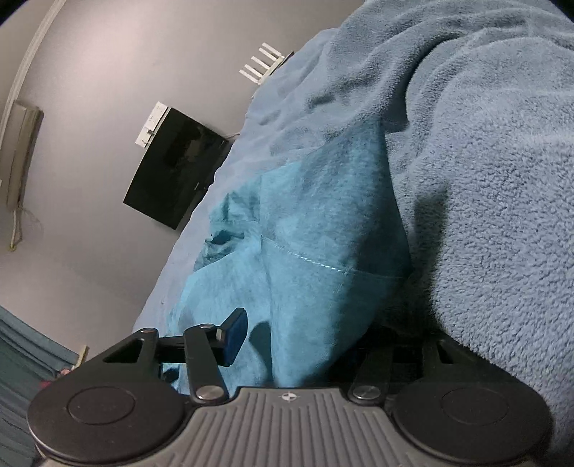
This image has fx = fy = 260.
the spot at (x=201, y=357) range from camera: 2.9 inches.
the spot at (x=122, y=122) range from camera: 61.5 inches.
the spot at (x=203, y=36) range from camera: 53.9 inches.
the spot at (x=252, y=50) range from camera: 58.1 inches.
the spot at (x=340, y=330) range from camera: 3.2 inches.
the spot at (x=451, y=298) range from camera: 3.4 inches.
